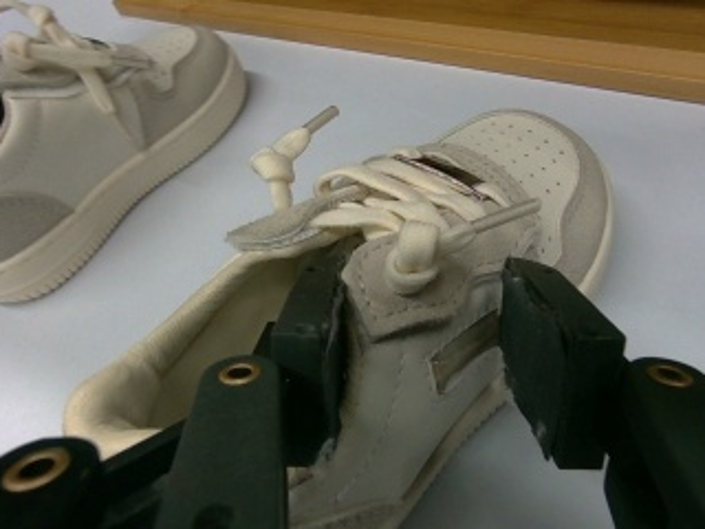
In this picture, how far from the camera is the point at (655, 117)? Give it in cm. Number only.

18.3

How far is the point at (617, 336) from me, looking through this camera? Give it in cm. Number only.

6.5

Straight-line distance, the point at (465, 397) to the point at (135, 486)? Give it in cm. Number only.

6.1

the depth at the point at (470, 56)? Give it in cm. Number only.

22.8

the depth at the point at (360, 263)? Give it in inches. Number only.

3.4

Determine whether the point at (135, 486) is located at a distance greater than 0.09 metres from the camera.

No.

